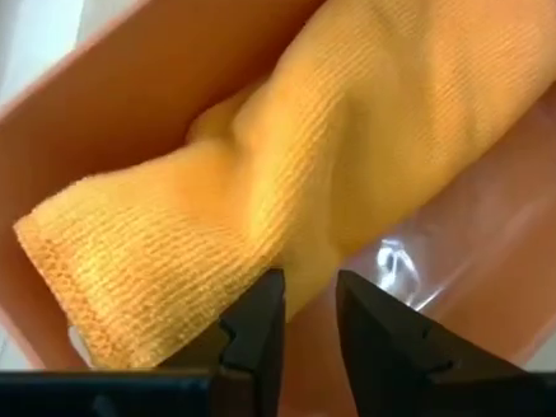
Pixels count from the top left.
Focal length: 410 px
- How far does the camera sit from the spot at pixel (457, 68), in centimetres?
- 14.5 centimetres
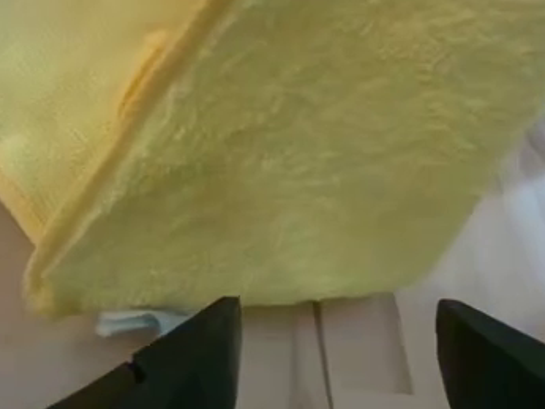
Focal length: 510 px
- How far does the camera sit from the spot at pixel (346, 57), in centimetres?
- 11.0 centimetres
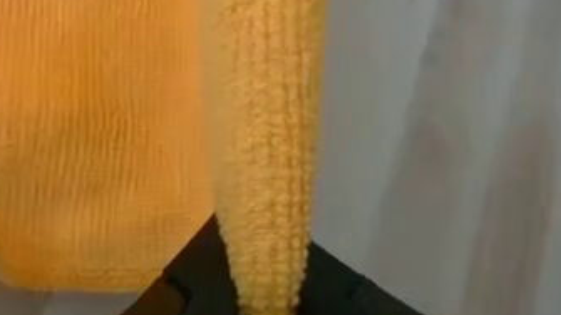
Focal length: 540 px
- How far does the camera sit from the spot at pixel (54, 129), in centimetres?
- 13.2 centimetres
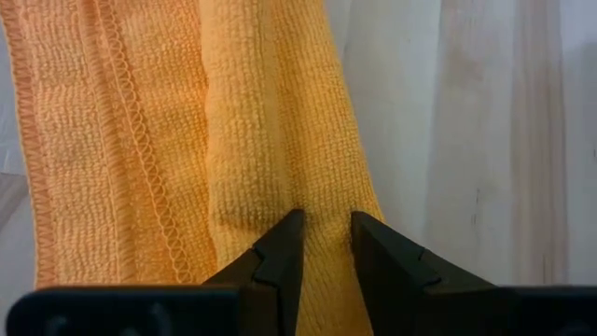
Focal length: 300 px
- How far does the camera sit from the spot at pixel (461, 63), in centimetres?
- 14.8 centimetres
